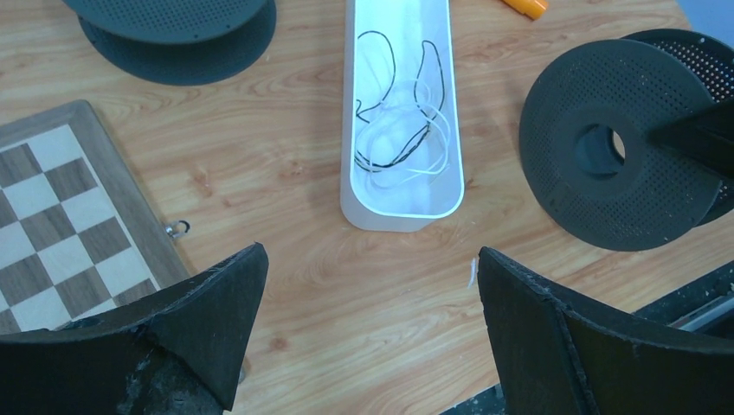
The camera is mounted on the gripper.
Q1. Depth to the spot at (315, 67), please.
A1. 16.7 in

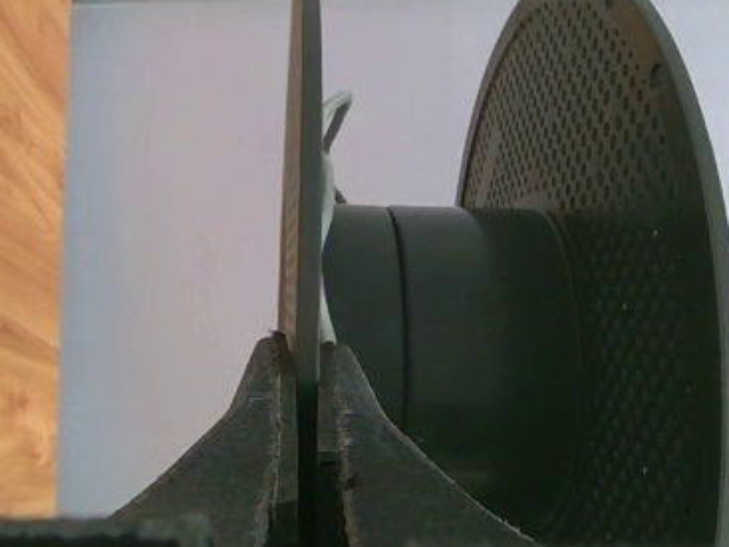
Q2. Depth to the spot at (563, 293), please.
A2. 7.3 in

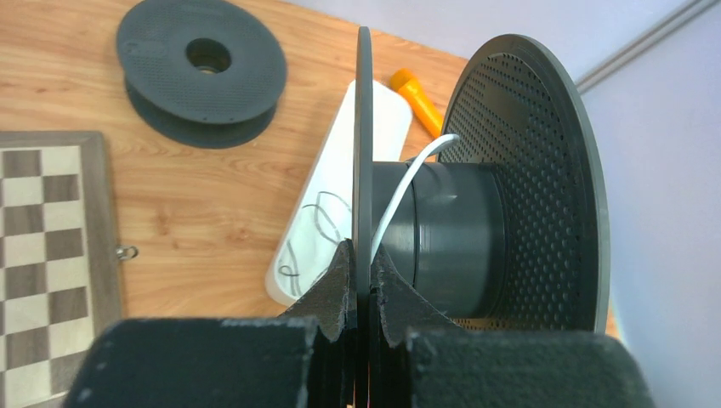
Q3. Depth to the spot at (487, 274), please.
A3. 6.2 in

